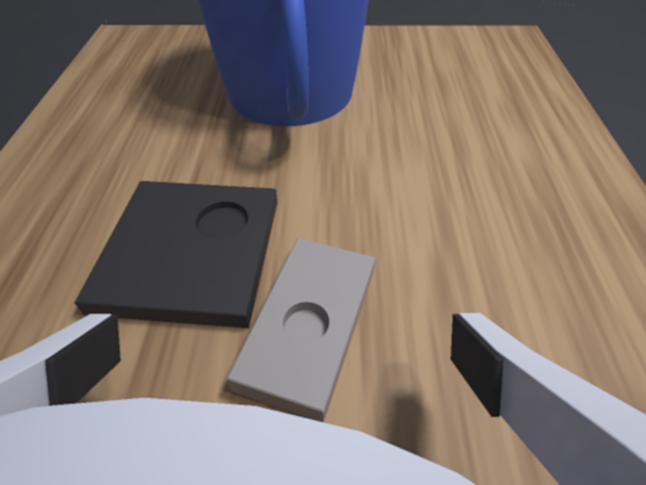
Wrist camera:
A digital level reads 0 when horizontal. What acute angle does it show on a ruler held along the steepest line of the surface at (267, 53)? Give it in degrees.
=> Roughly 86°
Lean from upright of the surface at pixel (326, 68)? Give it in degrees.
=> Roughly 6°
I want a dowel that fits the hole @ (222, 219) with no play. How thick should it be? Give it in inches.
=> Roughly 1.0 inches
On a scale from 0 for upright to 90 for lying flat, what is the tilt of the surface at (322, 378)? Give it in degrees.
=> Roughly 90°
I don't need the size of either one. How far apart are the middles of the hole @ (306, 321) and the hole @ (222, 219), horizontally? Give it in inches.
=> Roughly 2.6 inches
